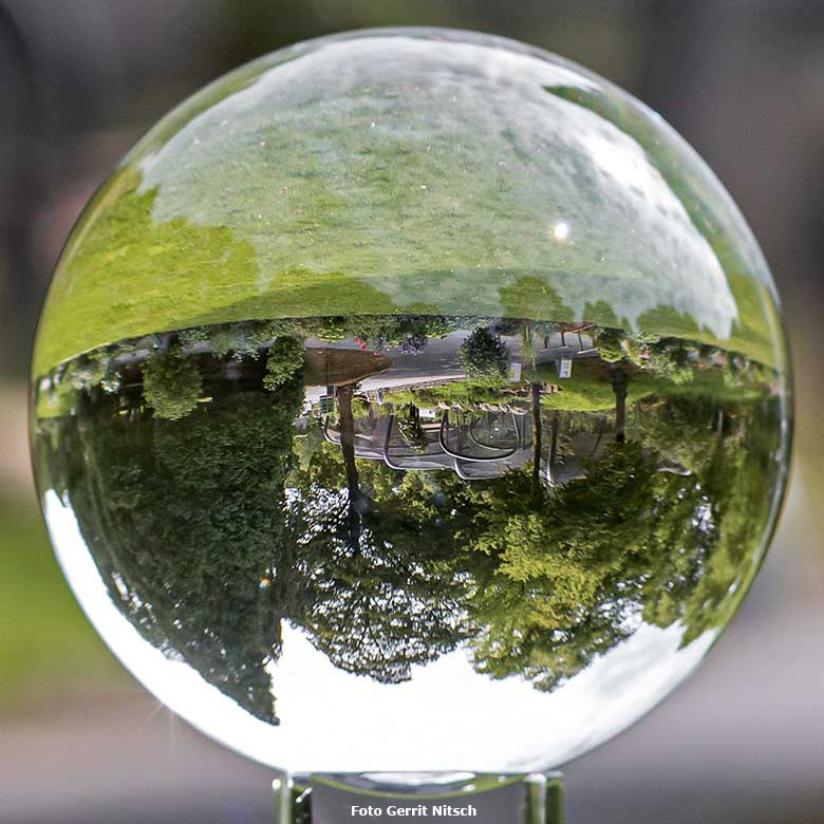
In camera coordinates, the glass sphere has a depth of 18.2 cm.
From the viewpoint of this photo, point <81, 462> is 19.6 cm away.
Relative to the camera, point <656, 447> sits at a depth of 18.9 cm.
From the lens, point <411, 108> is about 19.1 cm away.
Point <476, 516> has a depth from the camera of 18.4 cm.
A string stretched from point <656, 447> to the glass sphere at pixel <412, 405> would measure 2.7 cm.
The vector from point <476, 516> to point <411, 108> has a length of 4.4 cm.
